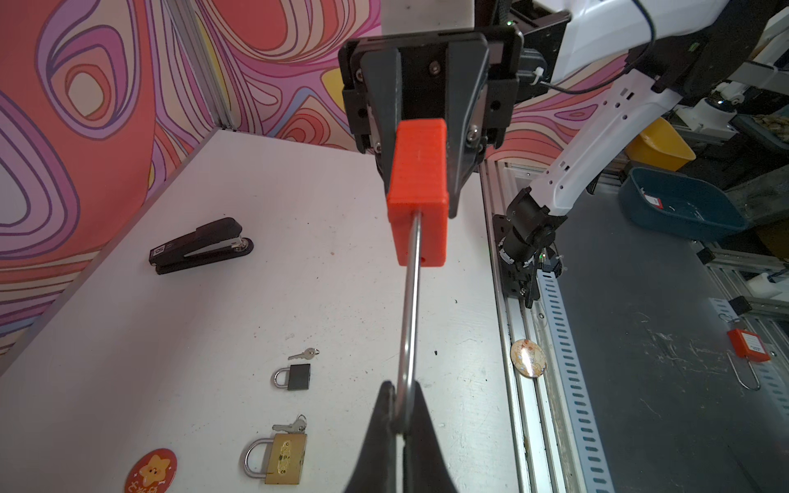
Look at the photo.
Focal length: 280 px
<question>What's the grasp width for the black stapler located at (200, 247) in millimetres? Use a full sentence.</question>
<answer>To fit around the black stapler located at (200, 247), the fingers should spread 66 mm.</answer>
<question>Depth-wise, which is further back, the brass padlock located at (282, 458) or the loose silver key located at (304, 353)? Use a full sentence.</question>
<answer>From the camera's viewpoint, the farther of the brass padlock located at (282, 458) and the loose silver key located at (304, 353) is the loose silver key.</answer>
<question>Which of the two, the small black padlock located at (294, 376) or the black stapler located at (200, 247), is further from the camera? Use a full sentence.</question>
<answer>Comparing how far the small black padlock located at (294, 376) and the black stapler located at (200, 247) are from the camera, the farther is the black stapler.</answer>
